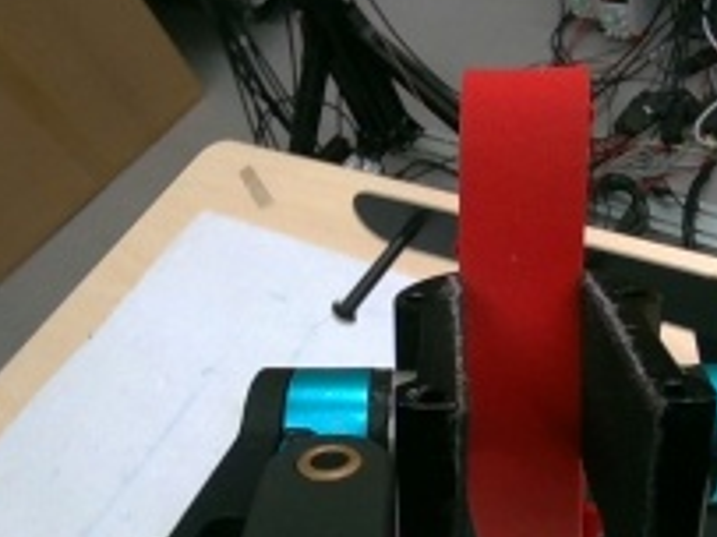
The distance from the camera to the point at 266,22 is 2.1 metres.
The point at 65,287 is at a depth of 1.8 metres.
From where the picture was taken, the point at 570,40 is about 1.6 metres away.
